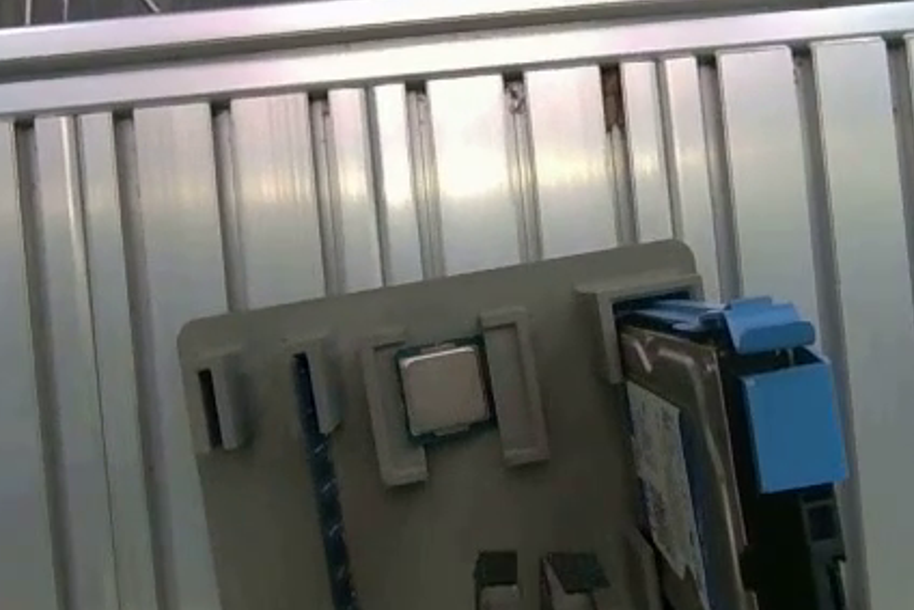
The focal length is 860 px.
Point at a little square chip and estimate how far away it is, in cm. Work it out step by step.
Pixel: (442, 389)
Opposite edges: (436, 347), (452, 432)
Size in pixels = √((452 - 436)² + (432 - 347)²) = 86 px
Actual size ≈ 3.3 cm
Depth = focal length · actual size / size in pixels = 860 · 3.3 / 86 = 33.0 cm
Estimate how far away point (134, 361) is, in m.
0.344
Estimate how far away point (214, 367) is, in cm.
31.4
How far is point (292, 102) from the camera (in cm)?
34.8
